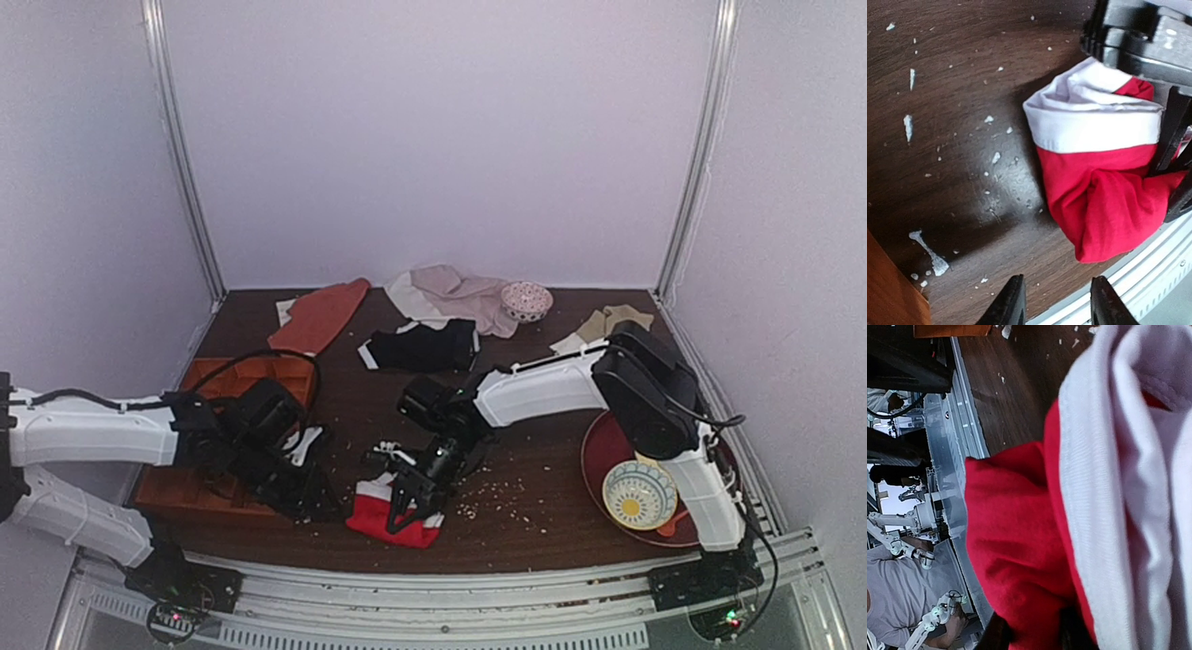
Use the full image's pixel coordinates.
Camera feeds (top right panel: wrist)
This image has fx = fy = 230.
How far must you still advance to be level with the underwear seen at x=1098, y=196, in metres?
0.04 metres along the approach axis.

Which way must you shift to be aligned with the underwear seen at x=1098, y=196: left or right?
Looks like right.

